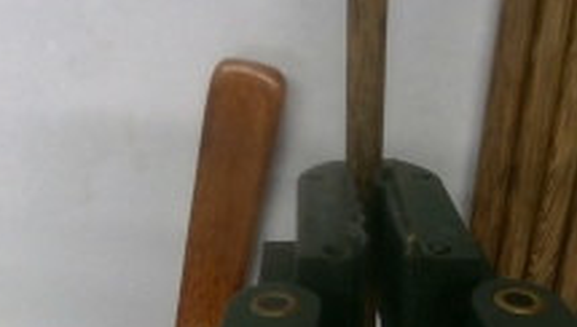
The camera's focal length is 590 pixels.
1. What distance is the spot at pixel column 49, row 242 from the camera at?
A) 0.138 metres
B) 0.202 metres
A
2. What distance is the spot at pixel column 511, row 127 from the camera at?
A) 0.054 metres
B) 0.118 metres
B
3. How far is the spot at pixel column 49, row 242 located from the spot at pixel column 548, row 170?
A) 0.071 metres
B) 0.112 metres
B
